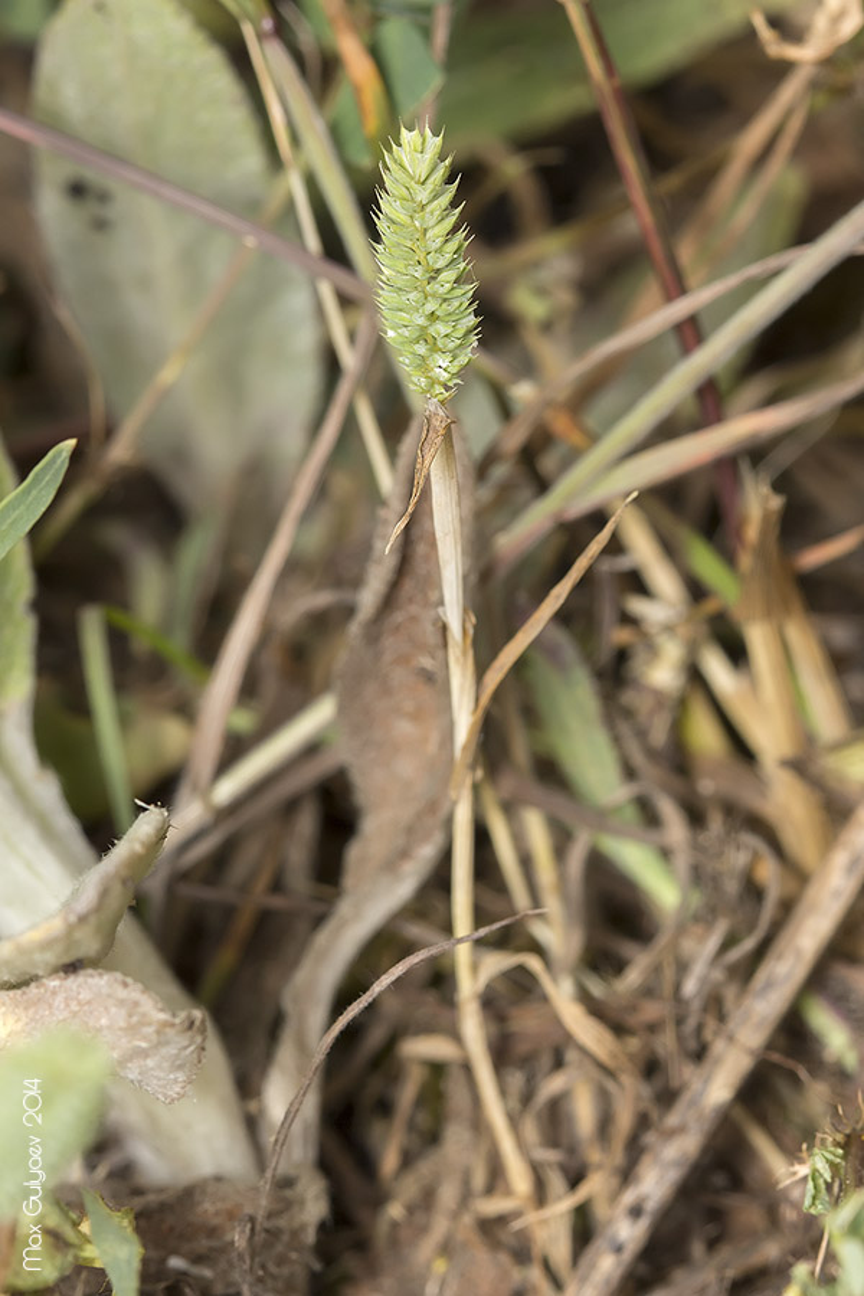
Operator: Estimate the physical length of the straw-colored stalk at (434, 372) from the picture. (in cm)
Robot: It comes to about 10.4 cm.
Operator: How broad is the thin brown twig at (268, 579)? (in cm)
Robot: Roughly 0.3 cm.
Operator: Depth reading at the green seed head at (424, 265)? (in cm)
Robot: Close to 17.4 cm.
Operator: Test: the dried plant debris at (379, 772) width greater than 3 cm? Yes or no?
Robot: no
